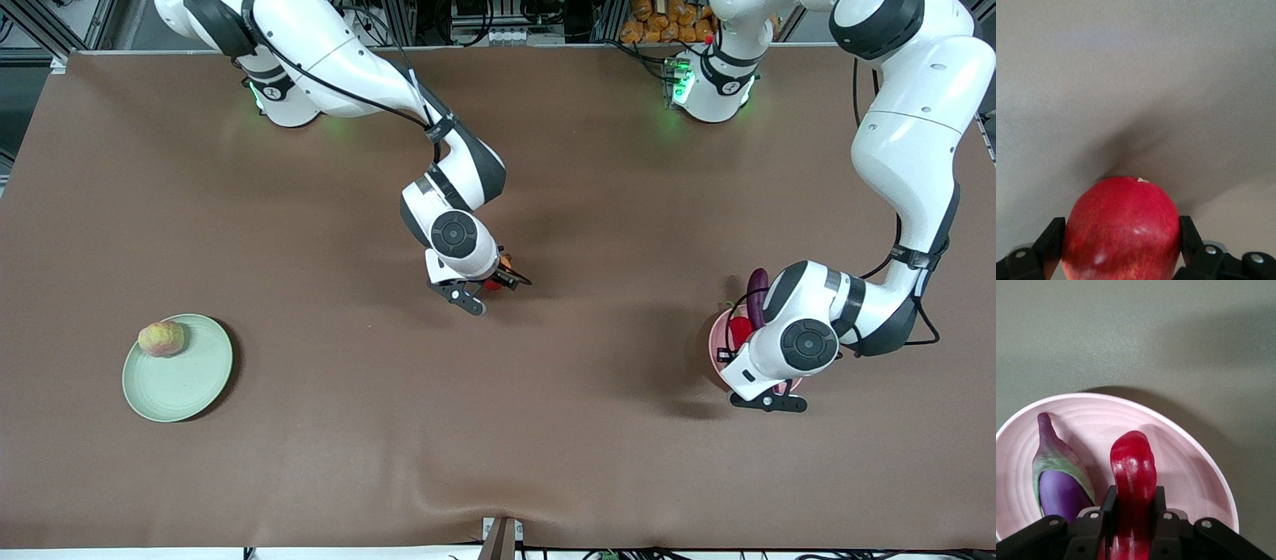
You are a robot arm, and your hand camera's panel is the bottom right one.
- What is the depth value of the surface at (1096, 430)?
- Around 171 millimeters
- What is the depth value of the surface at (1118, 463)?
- Around 136 millimeters
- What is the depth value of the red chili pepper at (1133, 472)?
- Around 132 millimeters
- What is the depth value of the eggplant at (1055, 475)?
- Around 151 millimeters
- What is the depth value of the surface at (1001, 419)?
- Around 198 millimeters
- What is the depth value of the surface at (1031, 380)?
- Around 180 millimeters
